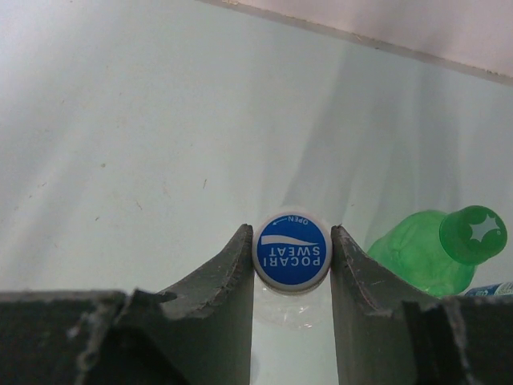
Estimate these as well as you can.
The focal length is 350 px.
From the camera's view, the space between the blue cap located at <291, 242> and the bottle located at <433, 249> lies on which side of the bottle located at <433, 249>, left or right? left
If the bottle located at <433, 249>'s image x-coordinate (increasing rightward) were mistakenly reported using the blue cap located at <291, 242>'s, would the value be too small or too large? too small
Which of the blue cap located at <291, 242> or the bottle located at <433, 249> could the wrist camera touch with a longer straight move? the bottle
